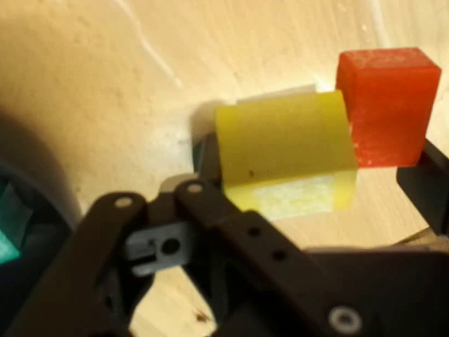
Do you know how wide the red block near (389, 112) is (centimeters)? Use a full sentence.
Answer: The red block near (389, 112) measures 3 cm across.
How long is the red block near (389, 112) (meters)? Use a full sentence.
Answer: The object referred to as the red block near (389, 112) is roughly 0.04 m long.
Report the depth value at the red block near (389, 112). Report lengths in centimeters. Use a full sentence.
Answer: The distance from the camera to the red block near (389, 112) is 14 cm.
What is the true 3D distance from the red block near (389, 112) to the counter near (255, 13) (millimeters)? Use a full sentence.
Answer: Measured in 3D, the distance from the red block near (389, 112) to the counter near (255, 13) is 113 mm.
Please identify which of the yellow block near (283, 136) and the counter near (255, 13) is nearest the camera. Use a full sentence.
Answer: Measured from the camera, the closer of the yellow block near (283, 136) and the counter near (255, 13) is the yellow block.
